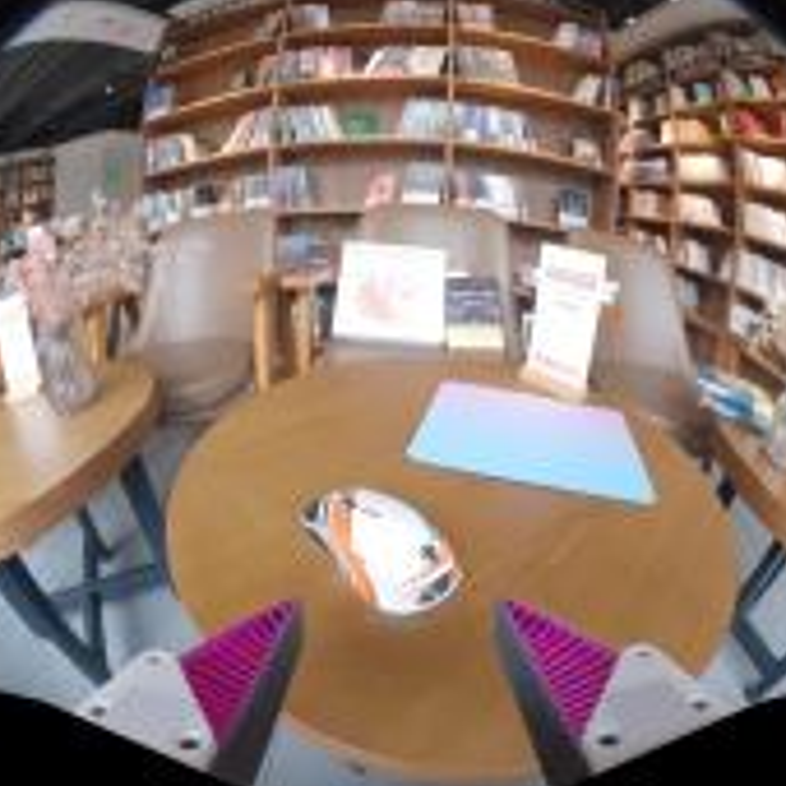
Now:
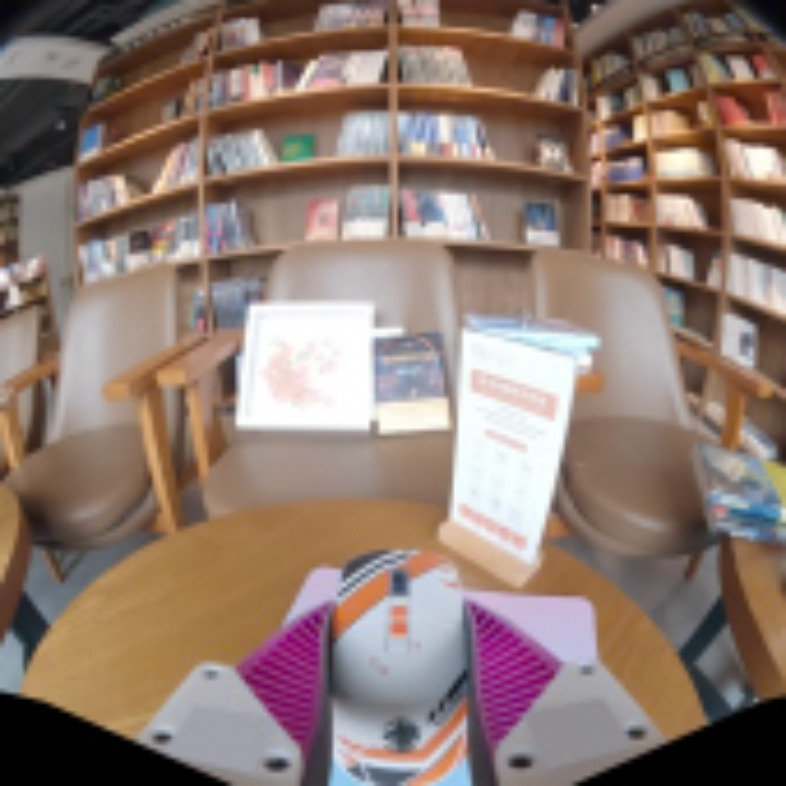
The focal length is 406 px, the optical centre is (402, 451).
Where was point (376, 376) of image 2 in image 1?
[447, 306]
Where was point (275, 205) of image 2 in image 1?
[336, 173]
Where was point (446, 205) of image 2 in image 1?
[492, 186]
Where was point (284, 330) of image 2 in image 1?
[372, 265]
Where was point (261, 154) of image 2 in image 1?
[330, 127]
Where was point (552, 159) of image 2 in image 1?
[585, 154]
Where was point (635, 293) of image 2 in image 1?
[651, 267]
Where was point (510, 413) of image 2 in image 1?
[570, 289]
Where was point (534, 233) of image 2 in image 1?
[566, 217]
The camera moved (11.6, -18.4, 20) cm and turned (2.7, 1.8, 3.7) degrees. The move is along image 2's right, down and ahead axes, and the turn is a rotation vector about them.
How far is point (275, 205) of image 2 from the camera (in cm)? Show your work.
Same point in image 1: (336, 173)
Lens distortion: too large to triangulate
Estimated depth ≈ 162.6 cm
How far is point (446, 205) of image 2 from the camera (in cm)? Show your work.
Same point in image 1: (492, 186)
Lens distortion: too large to triangulate
Estimated depth ≈ 147.7 cm
